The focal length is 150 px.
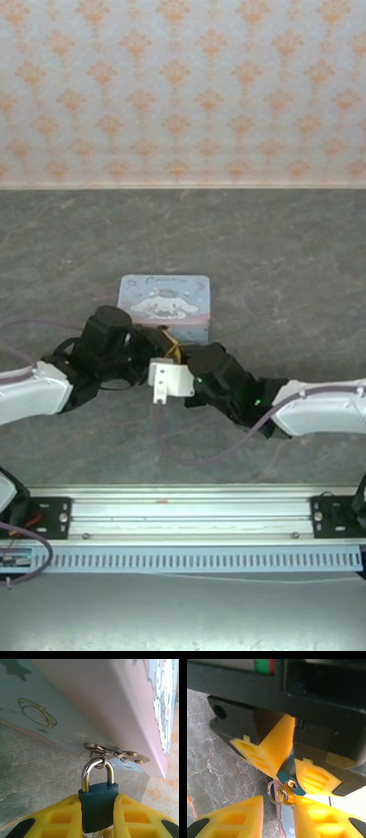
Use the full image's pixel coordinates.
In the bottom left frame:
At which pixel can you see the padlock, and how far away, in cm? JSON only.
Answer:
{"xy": [96, 793], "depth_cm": 8.0}

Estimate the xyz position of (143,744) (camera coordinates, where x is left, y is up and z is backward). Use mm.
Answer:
(-21, 2, -56)

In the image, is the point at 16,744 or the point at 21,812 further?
the point at 21,812

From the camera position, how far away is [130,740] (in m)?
0.056

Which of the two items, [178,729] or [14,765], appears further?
[178,729]

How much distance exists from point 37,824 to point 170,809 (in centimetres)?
69.4

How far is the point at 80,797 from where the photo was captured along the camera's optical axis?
0.081m

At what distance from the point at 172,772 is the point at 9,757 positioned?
0.693m

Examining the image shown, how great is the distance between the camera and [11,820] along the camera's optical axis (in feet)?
0.432

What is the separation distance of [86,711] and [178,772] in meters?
0.717

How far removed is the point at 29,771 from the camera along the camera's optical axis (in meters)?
0.132

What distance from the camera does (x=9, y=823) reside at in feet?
0.430

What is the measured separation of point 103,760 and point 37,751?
7.6 cm

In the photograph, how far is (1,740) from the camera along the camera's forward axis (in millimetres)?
107

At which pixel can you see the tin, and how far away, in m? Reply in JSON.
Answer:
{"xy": [101, 700], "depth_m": 0.039}

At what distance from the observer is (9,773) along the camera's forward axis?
0.118 metres

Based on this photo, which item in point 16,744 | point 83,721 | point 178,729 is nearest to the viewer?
point 83,721

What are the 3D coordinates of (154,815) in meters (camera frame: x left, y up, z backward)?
(-0.030, -0.031, -0.065)

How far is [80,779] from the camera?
200 mm
